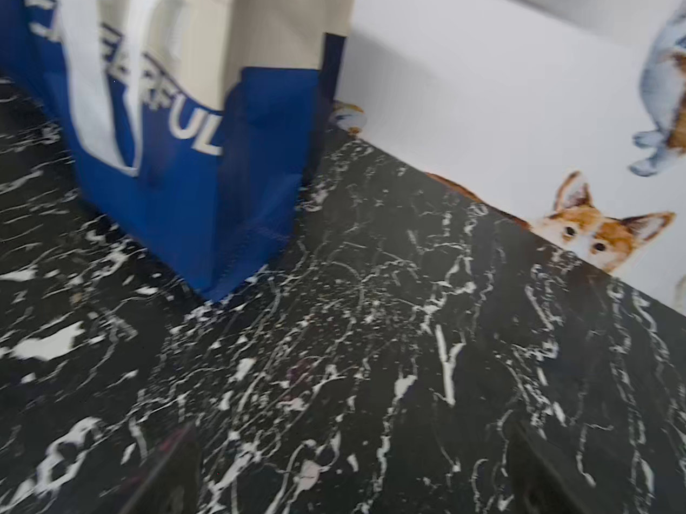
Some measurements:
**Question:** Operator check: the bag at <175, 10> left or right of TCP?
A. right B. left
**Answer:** B

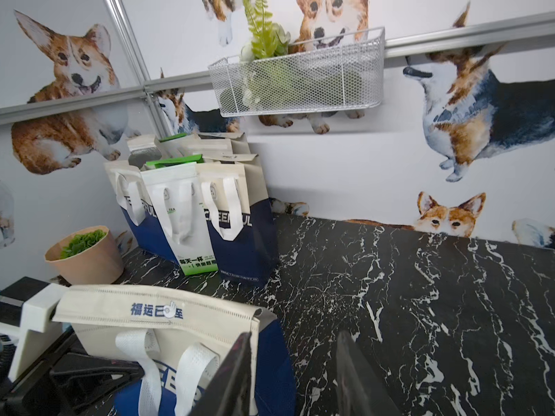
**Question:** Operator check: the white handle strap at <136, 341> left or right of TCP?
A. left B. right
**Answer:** A

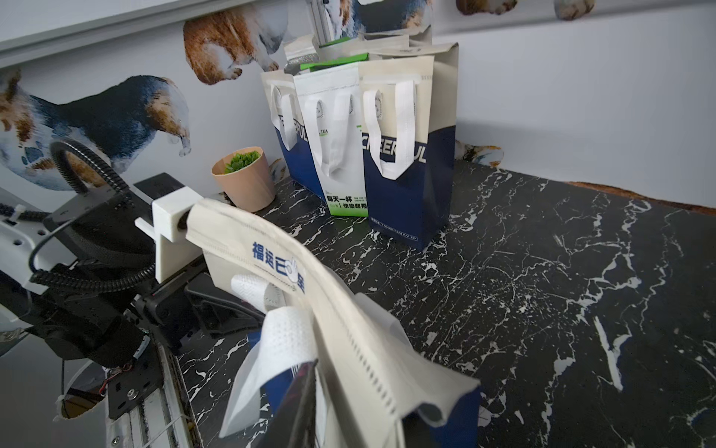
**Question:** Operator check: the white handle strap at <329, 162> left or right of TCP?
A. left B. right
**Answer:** A

